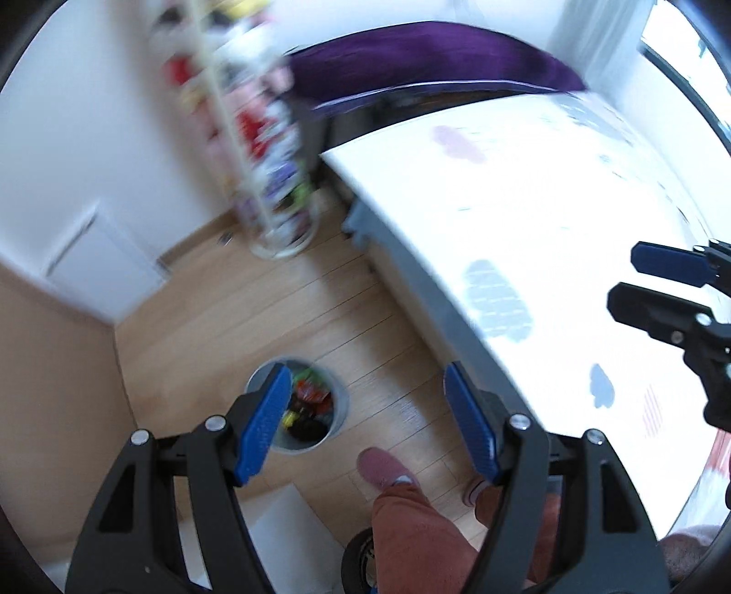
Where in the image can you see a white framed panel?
[101, 270]

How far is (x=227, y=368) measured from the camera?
0.846 metres

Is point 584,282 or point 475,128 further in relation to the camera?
point 475,128

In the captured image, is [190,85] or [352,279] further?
[352,279]

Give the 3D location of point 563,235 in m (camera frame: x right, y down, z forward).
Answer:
(0.408, -0.126, 0.470)

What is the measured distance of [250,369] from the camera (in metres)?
0.847

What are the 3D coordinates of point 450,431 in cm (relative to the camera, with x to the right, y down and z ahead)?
(26.2, 42.7, 78.5)

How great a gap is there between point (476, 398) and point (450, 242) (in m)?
0.399

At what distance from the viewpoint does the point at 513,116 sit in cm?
62.0

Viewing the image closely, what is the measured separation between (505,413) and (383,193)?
18.35 inches

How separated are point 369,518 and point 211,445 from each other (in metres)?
0.904

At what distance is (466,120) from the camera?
59.2 cm

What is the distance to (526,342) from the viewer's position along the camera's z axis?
395mm

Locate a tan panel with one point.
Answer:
[50, 389]

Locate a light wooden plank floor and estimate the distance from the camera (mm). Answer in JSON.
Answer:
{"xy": [283, 315], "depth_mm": 915}

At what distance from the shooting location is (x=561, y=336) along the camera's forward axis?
15.64 inches

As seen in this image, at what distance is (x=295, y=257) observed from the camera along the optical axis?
993mm

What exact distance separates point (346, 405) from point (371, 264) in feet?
1.561

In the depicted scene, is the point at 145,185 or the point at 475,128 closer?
the point at 475,128

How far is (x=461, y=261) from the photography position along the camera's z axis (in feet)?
1.439
